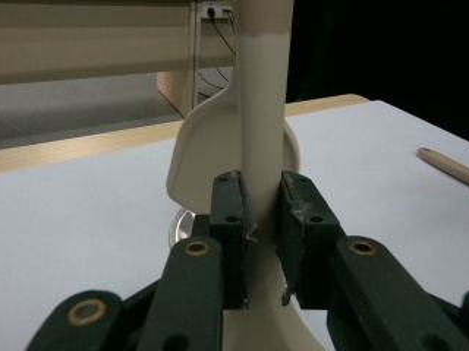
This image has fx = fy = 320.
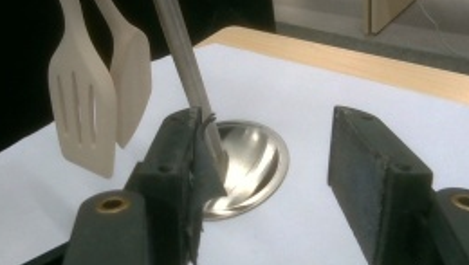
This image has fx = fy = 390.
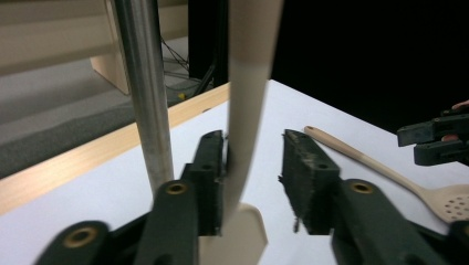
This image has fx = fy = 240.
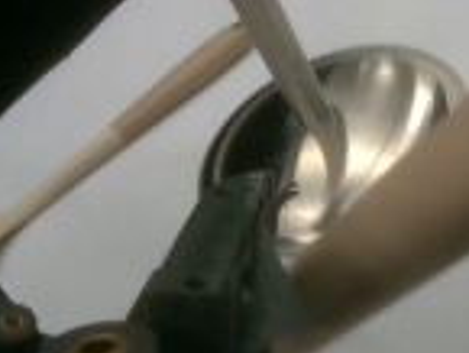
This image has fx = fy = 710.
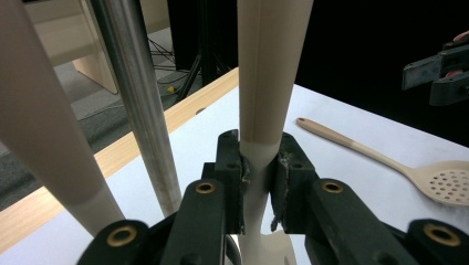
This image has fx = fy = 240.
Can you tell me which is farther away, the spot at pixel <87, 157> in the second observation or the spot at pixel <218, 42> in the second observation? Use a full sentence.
That would be the spot at pixel <218, 42> in the second observation.
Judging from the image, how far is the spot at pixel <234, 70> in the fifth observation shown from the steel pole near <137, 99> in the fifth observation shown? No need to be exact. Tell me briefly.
Around 64cm, point to point.
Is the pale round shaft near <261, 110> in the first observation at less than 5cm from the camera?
no
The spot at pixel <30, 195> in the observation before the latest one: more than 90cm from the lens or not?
no
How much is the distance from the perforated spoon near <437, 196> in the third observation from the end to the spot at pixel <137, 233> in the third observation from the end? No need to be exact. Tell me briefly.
approx 47cm
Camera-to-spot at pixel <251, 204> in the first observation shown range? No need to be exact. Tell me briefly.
Looks like 9cm.
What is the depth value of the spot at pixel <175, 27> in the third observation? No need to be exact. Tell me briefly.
The depth is 176cm.
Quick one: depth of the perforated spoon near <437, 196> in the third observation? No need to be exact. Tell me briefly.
It's 38cm away.
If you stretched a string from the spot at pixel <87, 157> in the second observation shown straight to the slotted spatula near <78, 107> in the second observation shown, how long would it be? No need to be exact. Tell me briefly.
Just about 4cm.
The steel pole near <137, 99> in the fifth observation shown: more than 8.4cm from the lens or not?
yes
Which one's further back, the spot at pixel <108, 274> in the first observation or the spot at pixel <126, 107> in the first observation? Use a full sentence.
The spot at pixel <126, 107> in the first observation lies farther out.
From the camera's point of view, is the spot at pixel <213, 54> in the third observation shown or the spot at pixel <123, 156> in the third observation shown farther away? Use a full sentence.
That would be the spot at pixel <213, 54> in the third observation shown.
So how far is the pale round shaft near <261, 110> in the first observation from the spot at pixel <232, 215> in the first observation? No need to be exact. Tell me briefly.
Approximately 3cm.
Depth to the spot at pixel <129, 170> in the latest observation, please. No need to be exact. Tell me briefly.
Estimated at 42cm.
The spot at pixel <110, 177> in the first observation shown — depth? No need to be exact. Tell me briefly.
I'd say 38cm.
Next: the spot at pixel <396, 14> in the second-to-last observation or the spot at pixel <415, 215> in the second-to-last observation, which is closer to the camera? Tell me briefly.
It's the spot at pixel <415, 215> in the second-to-last observation.
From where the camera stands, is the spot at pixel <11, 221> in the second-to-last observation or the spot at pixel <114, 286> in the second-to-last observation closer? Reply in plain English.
Going with the spot at pixel <114, 286> in the second-to-last observation.
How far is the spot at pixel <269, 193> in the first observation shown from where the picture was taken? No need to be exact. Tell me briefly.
I'd say 9cm.
